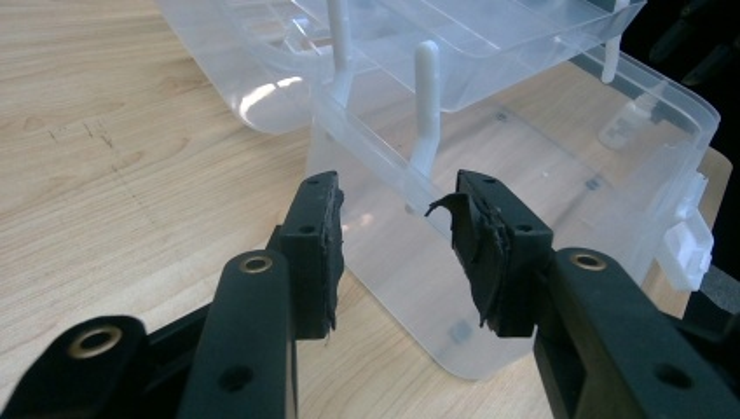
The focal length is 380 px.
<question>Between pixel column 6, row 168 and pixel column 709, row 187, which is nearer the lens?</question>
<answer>pixel column 6, row 168</answer>
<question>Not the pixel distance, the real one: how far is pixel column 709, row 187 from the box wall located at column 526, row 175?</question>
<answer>about 0.265 m</answer>
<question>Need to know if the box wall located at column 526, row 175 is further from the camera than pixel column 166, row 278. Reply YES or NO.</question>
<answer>YES</answer>
